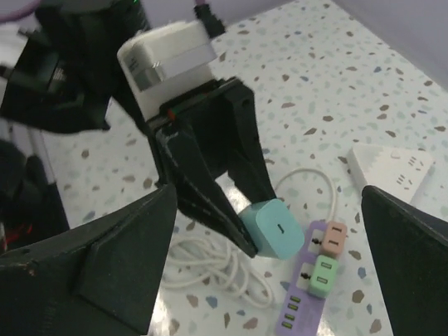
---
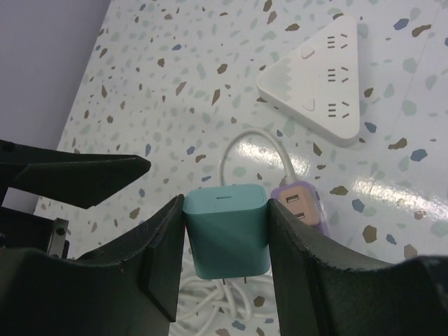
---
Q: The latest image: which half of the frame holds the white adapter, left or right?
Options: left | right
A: right
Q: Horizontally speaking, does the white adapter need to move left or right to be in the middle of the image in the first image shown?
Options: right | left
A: left
